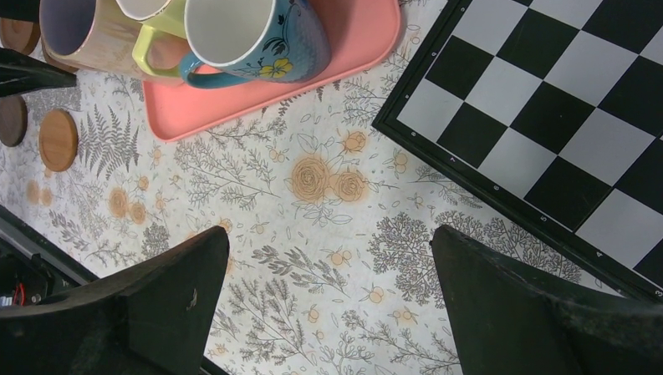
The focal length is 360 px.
### Give me the depth of the spot at pixel (335, 9). Use m.
0.321 m

### 0.1 m — is the spot at pixel (83, 347) closer than that to the camera?
Yes

### how far away is the spot at pixel (283, 50) from the camera in this shot
Use m.
0.244 m

### camera to the spot at pixel (72, 154) longer than camera to the spot at pixel (480, 302)?
Yes

### At what distance from the camera does the spot at pixel (224, 59) appear in m?
0.260 m

### How far into the scene is the spot at pixel (462, 185), counting from the camera in m?
0.260 m

